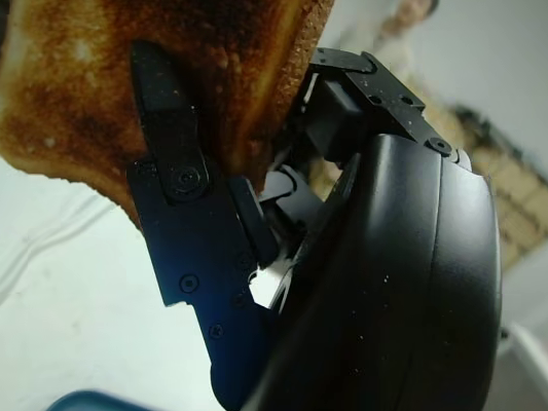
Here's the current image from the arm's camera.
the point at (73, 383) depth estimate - 27 centimeters
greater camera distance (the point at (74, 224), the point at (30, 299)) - the point at (74, 224)
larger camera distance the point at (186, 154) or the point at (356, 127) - the point at (356, 127)
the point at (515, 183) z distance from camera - 236 centimeters
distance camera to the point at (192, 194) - 7 centimeters
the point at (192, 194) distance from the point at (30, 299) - 33 centimeters
